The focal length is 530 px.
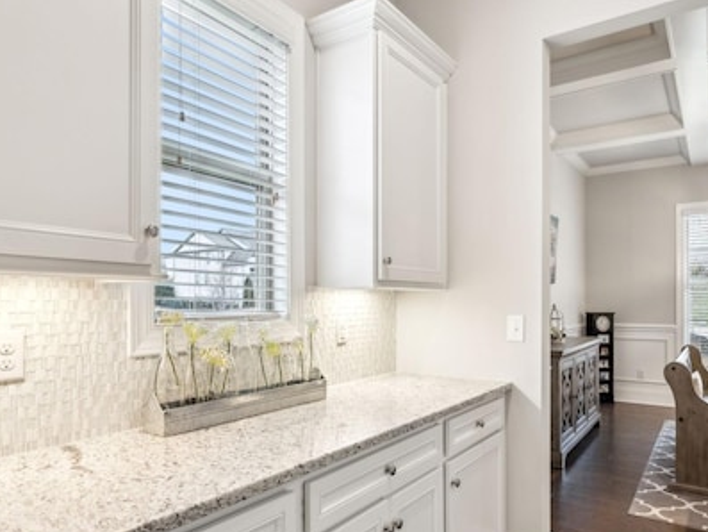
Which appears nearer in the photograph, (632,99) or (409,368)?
(409,368)

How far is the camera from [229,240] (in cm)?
200

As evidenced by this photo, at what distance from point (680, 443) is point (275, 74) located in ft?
11.3

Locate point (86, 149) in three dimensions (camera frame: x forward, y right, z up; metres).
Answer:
(1.25, -0.60, 0.26)

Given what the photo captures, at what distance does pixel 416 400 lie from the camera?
2.02m

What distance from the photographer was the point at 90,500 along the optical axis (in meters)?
1.05

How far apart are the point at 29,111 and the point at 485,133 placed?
1.99 m

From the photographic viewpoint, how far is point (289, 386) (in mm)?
1948

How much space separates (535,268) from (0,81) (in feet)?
6.69

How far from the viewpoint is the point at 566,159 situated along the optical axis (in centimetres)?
621

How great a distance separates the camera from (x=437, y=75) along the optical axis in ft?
8.62

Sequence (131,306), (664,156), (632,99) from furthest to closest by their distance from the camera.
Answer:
(664,156), (632,99), (131,306)

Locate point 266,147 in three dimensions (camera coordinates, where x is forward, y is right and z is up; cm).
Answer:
(217, -34, 47)

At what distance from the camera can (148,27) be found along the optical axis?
1.42m

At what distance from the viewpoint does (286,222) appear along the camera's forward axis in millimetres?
2208

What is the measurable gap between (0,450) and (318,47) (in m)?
1.90

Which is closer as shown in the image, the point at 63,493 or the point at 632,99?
the point at 63,493

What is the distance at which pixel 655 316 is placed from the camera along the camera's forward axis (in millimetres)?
6276

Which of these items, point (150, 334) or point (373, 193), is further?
point (373, 193)

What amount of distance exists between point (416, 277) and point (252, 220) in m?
0.77

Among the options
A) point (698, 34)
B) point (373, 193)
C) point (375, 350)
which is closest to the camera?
point (373, 193)

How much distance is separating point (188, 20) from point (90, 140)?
0.84m

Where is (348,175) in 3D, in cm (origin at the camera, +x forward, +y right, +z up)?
(225, -2, 37)
